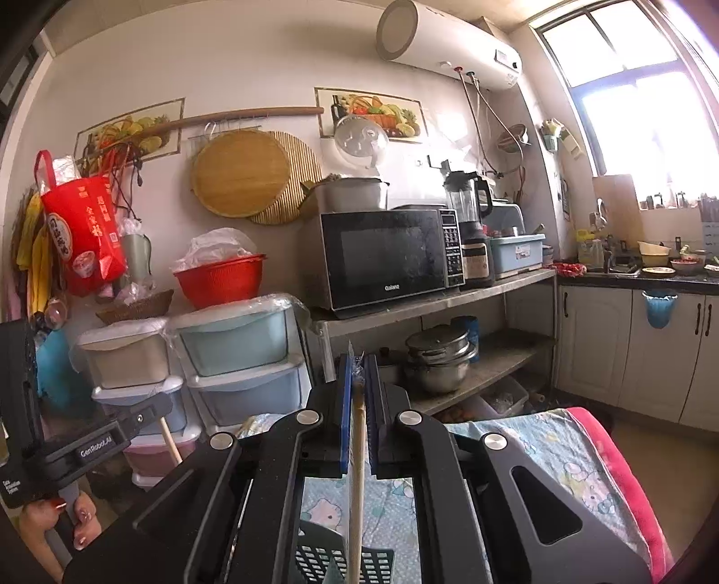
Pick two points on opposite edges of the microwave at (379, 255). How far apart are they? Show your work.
Actual size ≈ 25.4 cm
Endpoints: (374, 210), (385, 301)
Apparent size = √((385 − 374)² + (301 − 210)²) = 92 px
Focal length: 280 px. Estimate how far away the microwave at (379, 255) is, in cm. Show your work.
Distance from the camera = focal length × actual size ÷ apparent size = 280 × 25.4 ÷ 92 = 77.3 cm
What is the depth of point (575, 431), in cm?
35.6
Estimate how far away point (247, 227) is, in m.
0.937
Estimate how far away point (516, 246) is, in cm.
103.7
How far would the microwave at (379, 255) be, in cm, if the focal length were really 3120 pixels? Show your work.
Distance from the camera = focal length × actual size ÷ apparent size = 3120 × 25.4 ÷ 92 = 861.4 cm
